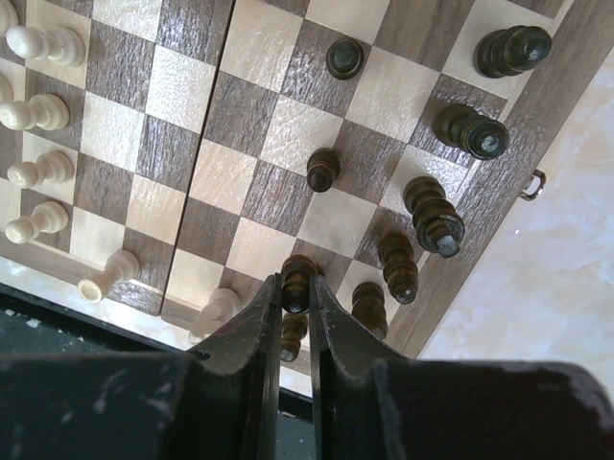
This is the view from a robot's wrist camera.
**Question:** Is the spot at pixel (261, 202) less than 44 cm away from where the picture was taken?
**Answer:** yes

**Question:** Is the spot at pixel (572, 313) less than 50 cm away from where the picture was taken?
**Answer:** yes

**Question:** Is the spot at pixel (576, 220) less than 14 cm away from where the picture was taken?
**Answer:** no

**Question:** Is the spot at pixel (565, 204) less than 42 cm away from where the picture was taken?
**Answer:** yes

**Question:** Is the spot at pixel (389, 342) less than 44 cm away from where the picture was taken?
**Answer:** yes

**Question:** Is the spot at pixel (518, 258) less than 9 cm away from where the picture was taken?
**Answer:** no

